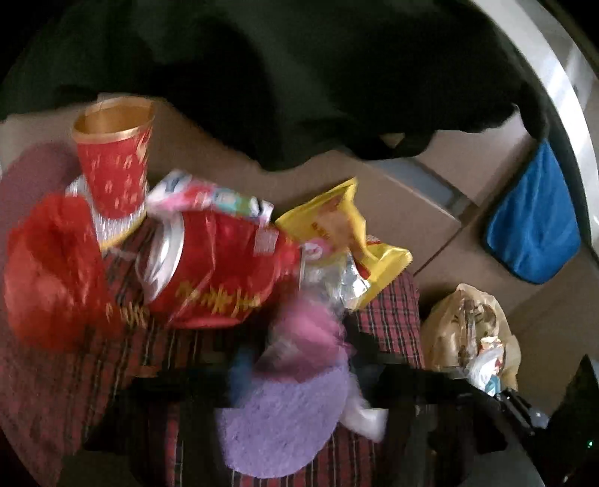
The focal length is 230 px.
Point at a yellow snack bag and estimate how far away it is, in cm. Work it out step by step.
Position in the image: (329, 222)
Edge pixels: (313, 198), (390, 281)
Size in the image = sqrt((390 - 313)^2 + (281 - 198)^2) = 113 px
True size ≈ 9.9 cm
Distance from the camera = focal length * true size / size in the image = 230 * 9.9 / 113 = 20.2 cm
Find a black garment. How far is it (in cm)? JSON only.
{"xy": [288, 81], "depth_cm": 9.4}
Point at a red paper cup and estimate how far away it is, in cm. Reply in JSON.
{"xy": [111, 163], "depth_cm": 10.2}
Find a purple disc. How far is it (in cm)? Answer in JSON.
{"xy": [283, 423], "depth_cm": 9.4}
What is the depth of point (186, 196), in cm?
17.5
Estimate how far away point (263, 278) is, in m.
0.13
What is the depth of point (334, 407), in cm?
10.9
